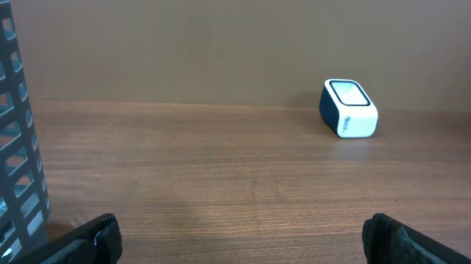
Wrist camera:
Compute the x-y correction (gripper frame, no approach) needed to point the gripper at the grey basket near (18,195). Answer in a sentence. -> It's 183 millimeters left and 62 millimeters down.
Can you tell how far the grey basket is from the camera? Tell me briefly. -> 206 millimeters.
